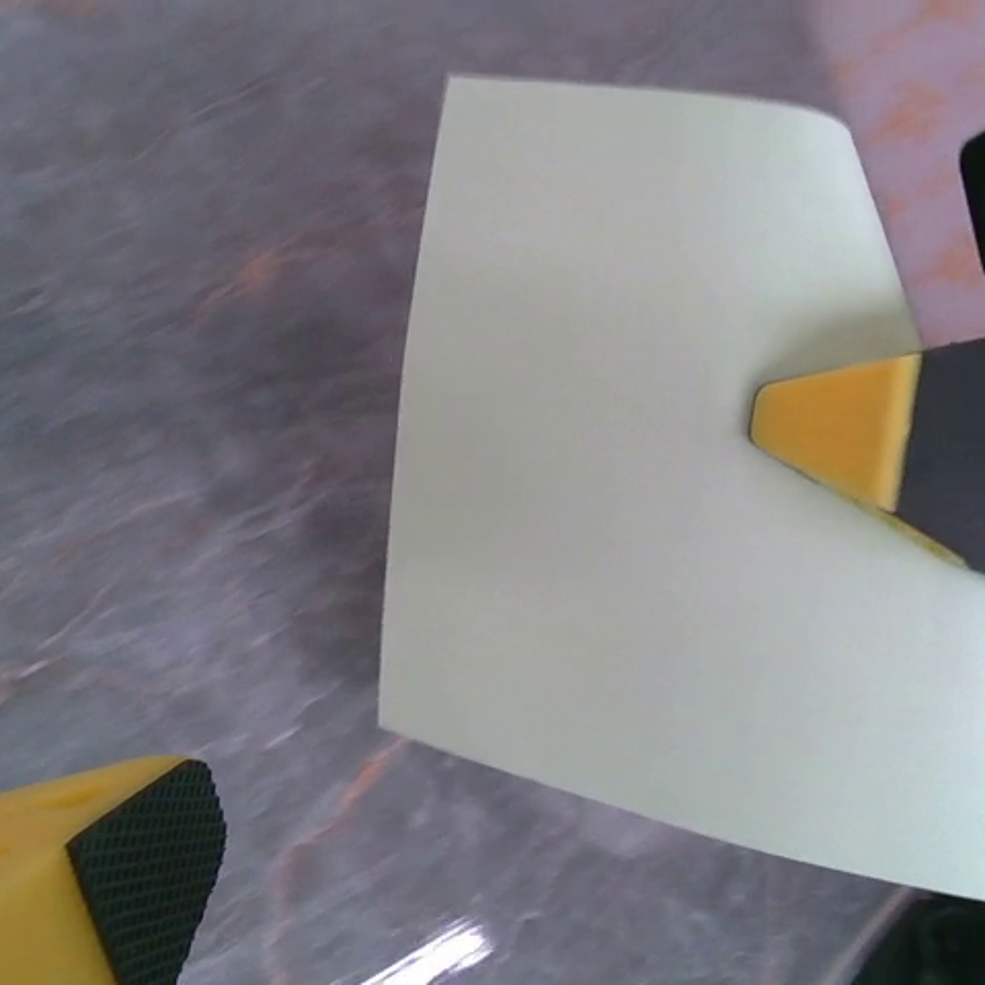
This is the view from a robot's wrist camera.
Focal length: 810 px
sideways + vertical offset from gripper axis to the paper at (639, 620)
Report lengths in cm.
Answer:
Move the gripper 0.8 cm to the right and 4.8 cm down.
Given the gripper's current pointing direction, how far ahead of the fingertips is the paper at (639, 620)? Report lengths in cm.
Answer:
10.5 cm more.
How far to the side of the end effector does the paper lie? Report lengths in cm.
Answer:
0.8 cm to the right, approximately.
